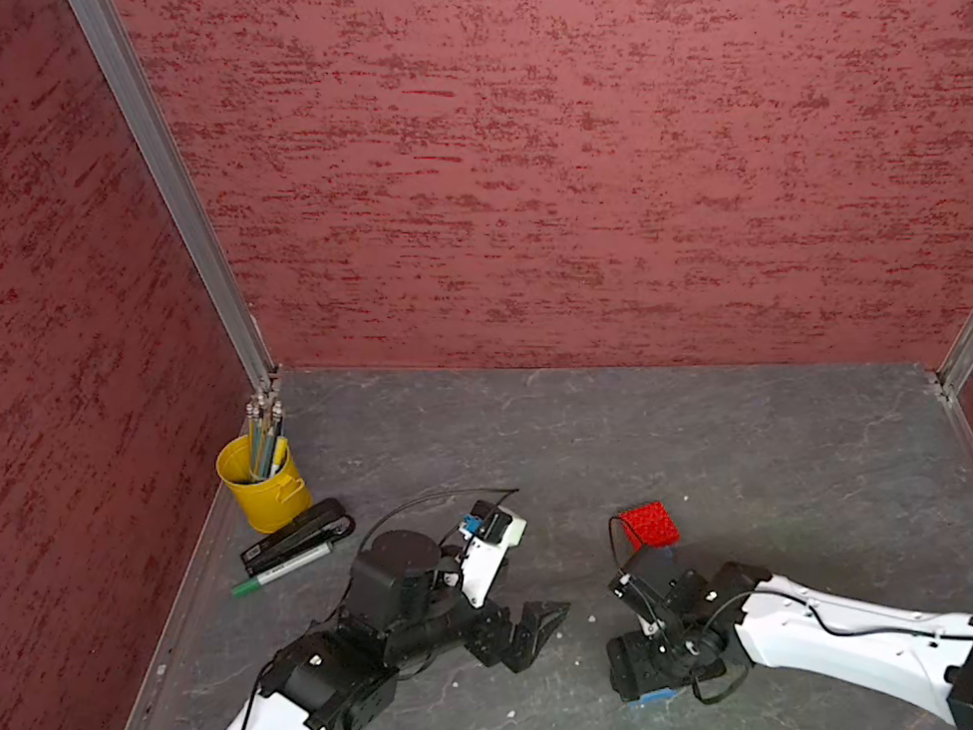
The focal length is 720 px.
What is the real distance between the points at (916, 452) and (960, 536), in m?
0.157
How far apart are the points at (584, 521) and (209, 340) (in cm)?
64.0
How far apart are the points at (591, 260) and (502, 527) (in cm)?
56.1
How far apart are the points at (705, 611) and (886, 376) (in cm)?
78.9
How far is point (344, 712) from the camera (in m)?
0.540
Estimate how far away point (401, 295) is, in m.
1.146
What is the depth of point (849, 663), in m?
0.538
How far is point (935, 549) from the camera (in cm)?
102.8
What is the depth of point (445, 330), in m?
1.197
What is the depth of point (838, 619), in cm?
55.1
